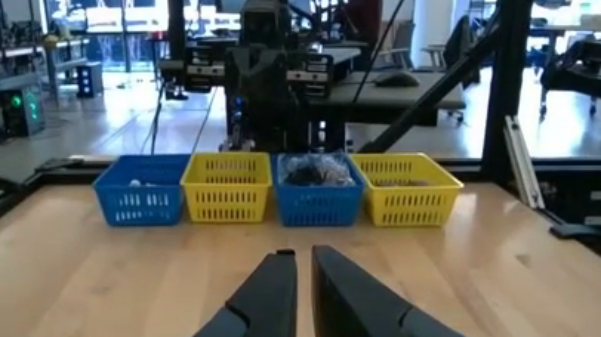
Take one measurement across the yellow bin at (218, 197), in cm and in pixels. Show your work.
Physical size: about 10.4 cm
Edges: (184, 187), (268, 187)
Size in the image = 268 - 184 = 84 px
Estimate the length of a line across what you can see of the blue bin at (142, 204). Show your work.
Physical size: about 10.5 cm
Edges: (95, 190), (181, 190)
Size in the image = 181 - 95 = 86 px
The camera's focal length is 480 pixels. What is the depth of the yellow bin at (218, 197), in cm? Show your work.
Depth = focal length * physical size / size in the image = 480 * 10.4 / 84 = 59.4 cm
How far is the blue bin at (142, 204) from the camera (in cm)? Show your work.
Depth = focal length * physical size / size in the image = 480 * 10.5 / 86 = 58.6 cm
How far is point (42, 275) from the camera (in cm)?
49.2
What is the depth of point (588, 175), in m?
0.728
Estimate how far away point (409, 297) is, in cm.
44.2
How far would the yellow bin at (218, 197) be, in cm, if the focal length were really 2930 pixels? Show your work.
Depth = focal length * physical size / size in the image = 2930 * 10.4 / 84 = 362.8 cm
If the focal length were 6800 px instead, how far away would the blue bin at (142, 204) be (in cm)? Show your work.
Depth = focal length * physical size / size in the image = 6800 * 10.5 / 86 = 830.2 cm
